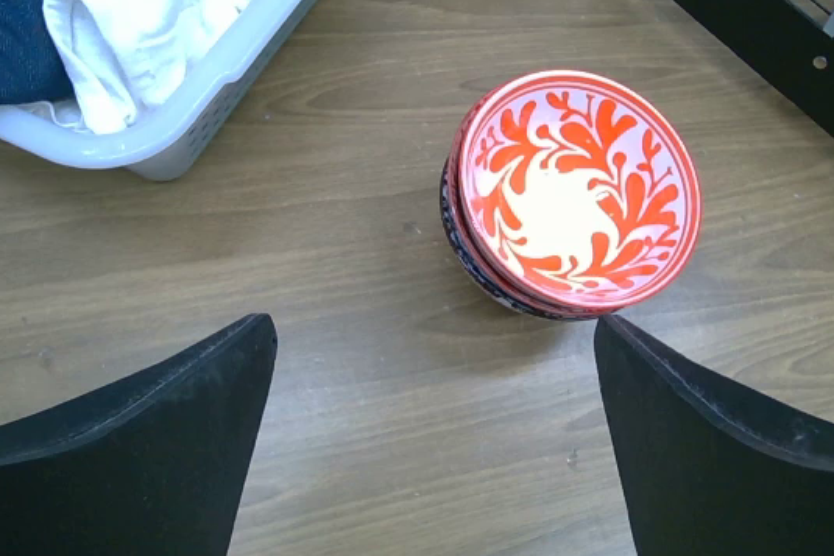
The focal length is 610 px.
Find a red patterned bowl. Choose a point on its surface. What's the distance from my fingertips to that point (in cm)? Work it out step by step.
Where the fingertips would meet: at (433, 330), depth ≈ 14.9 cm
Red patterned bowl: at (577, 179), depth ≈ 31.9 cm
Forward = object depth - fingertip depth = 31.9 - 14.9 = 17.0 cm
Right of the fingertips ≈ 6.8 cm
Down from the fingertips ≈ -5.7 cm
Total distance = √(forward² + right² + down²) = √(17.0² + 6.8² + (-5.7)²) = 19.2 cm
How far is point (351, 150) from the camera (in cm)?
35.9
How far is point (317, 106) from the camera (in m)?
0.366
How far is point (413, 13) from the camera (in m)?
0.400
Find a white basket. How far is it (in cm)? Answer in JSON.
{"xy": [159, 148], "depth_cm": 23.3}
